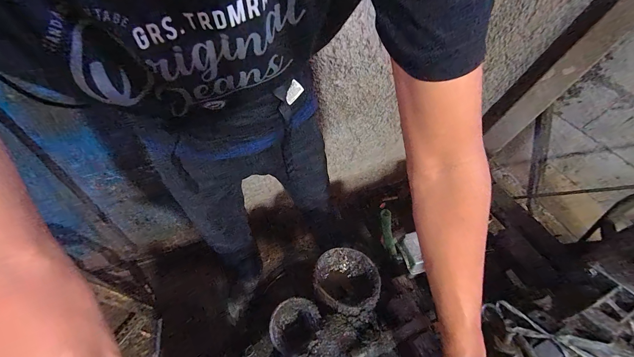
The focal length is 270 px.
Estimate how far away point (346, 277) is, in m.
0.475
